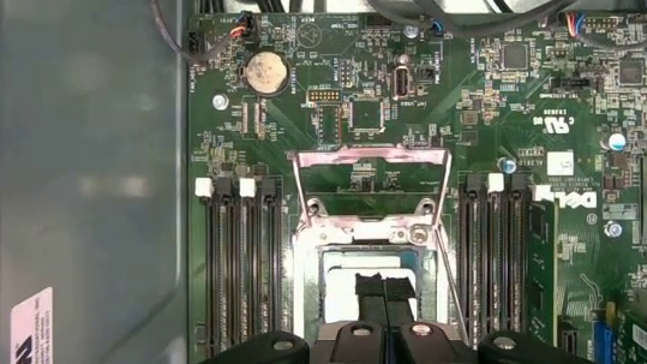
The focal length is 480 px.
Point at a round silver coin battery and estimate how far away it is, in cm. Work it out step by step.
Location: (262, 71)
Opposite edges: (252, 57), (281, 87)
Span in the image = sqrt((281 - 252)^2 + (87 - 57)^2) = 42 px
True span ≈ 2.1 cm
Depth = focal length * true span / span in the image = 480 * 2.1 / 42 = 24.0 cm
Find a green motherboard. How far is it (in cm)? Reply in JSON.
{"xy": [477, 111], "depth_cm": 23.7}
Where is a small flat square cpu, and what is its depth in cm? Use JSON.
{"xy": [336, 299], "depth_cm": 22.8}
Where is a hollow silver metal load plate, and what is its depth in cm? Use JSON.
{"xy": [364, 156], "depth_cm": 23.6}
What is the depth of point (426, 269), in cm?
23.3
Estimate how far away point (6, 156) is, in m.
0.118
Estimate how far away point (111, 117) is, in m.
0.170
